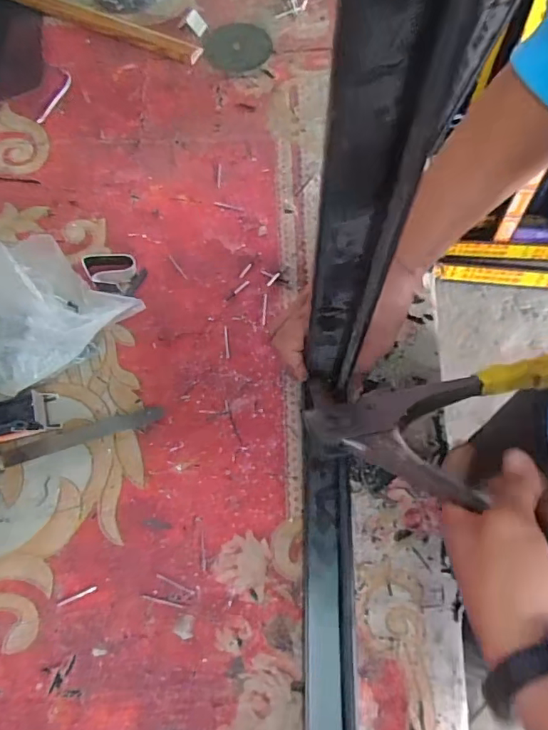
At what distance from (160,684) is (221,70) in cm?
67.6

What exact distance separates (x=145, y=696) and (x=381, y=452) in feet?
0.897

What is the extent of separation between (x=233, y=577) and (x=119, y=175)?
0.453 meters

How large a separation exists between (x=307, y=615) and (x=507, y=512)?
0.637ft

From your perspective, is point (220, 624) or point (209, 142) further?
point (209, 142)

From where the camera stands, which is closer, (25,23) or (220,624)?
(220,624)

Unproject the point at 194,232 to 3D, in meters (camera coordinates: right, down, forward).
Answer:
(-0.089, -0.147, 0.557)

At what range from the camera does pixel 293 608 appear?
0.431m

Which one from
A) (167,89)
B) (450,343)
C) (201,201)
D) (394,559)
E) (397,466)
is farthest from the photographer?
(450,343)

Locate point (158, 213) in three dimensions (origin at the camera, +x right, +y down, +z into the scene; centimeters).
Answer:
(-13.0, -17.0, 56.5)

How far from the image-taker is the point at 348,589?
1.434ft

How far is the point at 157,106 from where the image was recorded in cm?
62.0

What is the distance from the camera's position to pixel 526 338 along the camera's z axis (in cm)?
141.4

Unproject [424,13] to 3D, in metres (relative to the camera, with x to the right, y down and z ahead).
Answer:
(0.047, -0.111, 0.165)

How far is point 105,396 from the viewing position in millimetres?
487

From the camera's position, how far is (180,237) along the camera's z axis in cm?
55.4

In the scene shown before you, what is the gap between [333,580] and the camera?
43.8cm

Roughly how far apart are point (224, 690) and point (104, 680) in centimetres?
9.8

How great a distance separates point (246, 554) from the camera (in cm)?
44.4

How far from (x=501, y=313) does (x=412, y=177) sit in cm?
133.5

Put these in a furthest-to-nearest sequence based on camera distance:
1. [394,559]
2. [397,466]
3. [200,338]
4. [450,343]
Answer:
[450,343], [200,338], [394,559], [397,466]

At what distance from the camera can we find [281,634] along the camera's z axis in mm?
422

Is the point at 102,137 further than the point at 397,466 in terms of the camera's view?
Yes
